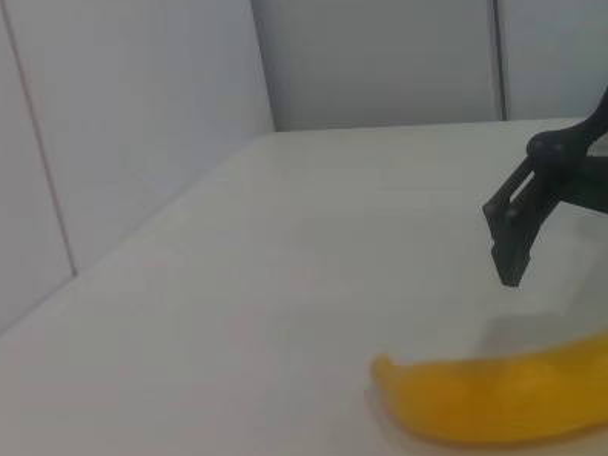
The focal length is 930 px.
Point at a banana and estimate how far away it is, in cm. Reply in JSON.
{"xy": [568, 389], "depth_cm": 40.6}
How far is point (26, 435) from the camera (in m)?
0.488
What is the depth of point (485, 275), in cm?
57.4
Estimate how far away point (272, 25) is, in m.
0.951
